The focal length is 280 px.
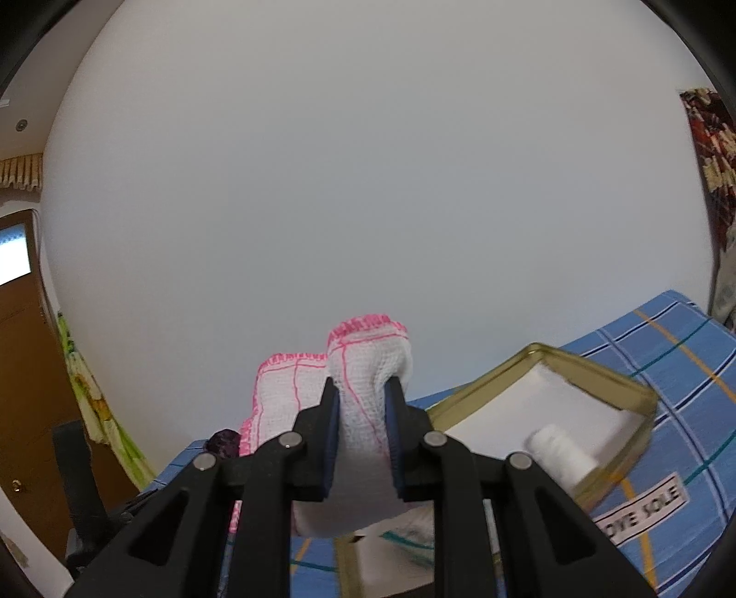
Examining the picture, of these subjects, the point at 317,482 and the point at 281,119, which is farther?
the point at 281,119

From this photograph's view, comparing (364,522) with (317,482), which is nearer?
(317,482)

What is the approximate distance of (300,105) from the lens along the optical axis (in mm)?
306

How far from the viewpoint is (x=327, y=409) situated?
98 mm

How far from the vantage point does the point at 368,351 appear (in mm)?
124

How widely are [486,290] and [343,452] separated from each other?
0.310 meters

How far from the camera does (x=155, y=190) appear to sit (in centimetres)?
41.5

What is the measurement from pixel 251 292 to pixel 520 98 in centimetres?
49.8

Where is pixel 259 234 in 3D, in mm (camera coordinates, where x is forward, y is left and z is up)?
(395, 159, 118)

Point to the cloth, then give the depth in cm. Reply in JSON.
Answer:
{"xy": [363, 414], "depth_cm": 11.0}

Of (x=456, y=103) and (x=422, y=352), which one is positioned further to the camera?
(x=422, y=352)

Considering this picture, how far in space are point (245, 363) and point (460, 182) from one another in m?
0.464

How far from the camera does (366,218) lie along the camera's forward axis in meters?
0.352

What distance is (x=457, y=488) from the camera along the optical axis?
58 mm

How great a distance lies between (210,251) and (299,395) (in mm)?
406

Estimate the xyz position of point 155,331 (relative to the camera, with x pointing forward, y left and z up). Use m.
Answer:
(0.545, 0.506, -0.048)

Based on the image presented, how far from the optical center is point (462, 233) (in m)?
0.331

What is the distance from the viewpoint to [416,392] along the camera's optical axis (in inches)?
16.39
